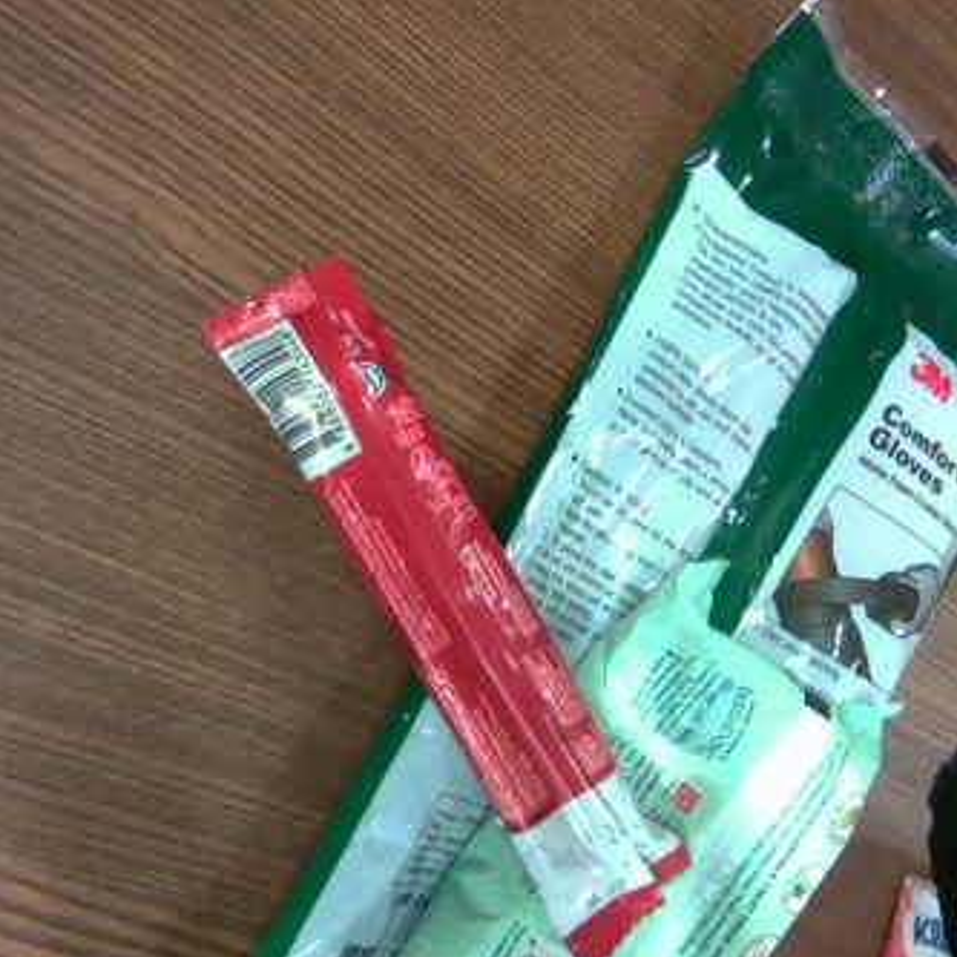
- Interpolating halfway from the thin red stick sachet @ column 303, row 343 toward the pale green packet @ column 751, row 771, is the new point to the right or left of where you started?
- right
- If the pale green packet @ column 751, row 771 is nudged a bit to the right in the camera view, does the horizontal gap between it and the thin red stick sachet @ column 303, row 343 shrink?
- no
